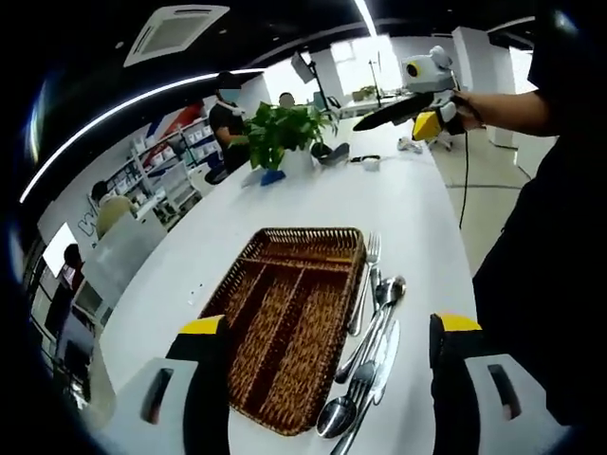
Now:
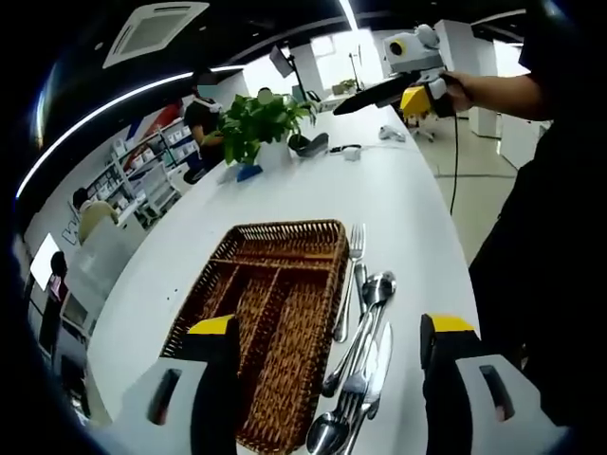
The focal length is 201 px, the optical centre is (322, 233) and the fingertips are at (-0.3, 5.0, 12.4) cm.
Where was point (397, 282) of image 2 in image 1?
[407, 286]
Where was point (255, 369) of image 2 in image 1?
[277, 356]
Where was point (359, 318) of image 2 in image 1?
[372, 315]
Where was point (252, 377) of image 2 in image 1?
[273, 364]
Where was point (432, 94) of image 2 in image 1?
[443, 118]
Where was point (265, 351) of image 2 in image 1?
[287, 341]
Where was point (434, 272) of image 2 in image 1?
[441, 279]
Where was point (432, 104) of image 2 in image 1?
[442, 127]
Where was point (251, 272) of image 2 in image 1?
[276, 271]
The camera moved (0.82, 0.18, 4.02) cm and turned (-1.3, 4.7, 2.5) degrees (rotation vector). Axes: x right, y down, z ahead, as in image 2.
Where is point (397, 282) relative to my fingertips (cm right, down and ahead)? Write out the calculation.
Match in image 1: (407, 286)
Lens distortion: small
Corrected for the turn = (407, 286) rotated by (1.3, -4.7, -2.5) degrees = (390, 276)
Shift in x = 390 − 397 = -7 px, too small to triangulate
Estimated depth ≈ 27.3 cm
Right of the camera ≈ 11.0 cm
Down from the camera ≈ 7.0 cm
Offset = (right, down, depth) − fingertips = (11.0, 7.0, 27.3) − (-0.3, 5.0, 12.4) = (11.3, 2.0, 14.9) cm
Between the fingers? no
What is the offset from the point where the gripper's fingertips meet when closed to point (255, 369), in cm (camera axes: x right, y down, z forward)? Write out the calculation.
Match in image 1: (277, 356)
Lens distortion: too large to triangulate
Estimated depth ≈ 20.9 cm
Right of the camera ≈ -8.8 cm
Down from the camera ≈ 17.8 cm
Offset = (right, down, depth) − fingertips = (-8.8, 17.8, 20.9) − (-0.3, 5.0, 12.4) = (-8.5, 12.8, 8.5) cm
Between the fingers? no
